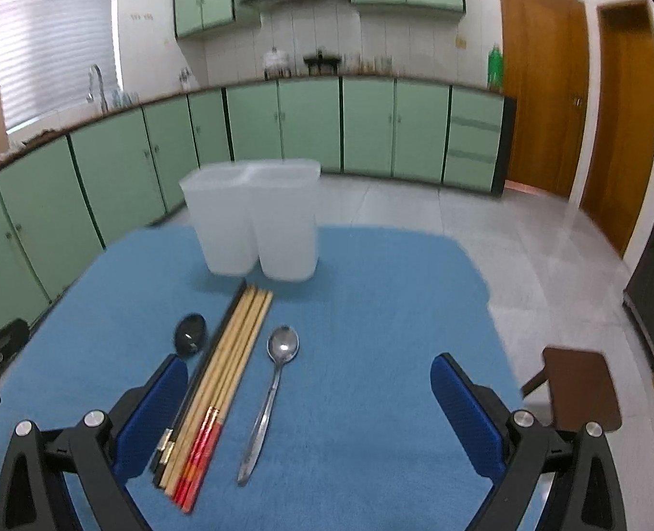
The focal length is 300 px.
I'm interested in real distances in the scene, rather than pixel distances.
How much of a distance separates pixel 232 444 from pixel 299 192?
230 millimetres

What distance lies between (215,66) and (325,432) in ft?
10.12

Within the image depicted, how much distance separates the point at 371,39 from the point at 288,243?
93.29 inches

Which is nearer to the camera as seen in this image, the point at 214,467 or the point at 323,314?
the point at 214,467

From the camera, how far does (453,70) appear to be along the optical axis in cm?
178.4

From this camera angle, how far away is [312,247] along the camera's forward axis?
32.9 cm

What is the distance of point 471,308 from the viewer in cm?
30.4

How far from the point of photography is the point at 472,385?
0.08m

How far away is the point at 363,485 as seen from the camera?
161 millimetres

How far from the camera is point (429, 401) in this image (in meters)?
0.21

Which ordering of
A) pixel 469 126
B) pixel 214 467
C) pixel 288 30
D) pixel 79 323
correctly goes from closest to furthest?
pixel 214 467, pixel 79 323, pixel 469 126, pixel 288 30

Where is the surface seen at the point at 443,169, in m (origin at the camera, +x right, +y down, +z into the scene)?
(0.801, -0.656, 1.833)

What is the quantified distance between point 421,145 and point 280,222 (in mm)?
1809

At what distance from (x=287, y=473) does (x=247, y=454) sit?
0.109 ft

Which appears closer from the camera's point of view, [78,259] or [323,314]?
[323,314]

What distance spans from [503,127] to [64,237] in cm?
255.5

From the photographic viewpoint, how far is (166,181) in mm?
1558

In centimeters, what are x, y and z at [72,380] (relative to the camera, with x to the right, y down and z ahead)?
(-26.8, 12.0, 20.7)

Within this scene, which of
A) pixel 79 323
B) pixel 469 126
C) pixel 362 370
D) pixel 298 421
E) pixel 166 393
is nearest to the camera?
pixel 166 393

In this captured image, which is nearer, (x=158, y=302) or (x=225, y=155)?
(x=158, y=302)

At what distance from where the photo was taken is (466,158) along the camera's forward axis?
1730mm

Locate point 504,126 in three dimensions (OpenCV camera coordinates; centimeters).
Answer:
(116.0, -90.7, 150.6)

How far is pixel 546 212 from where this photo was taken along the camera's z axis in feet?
5.70
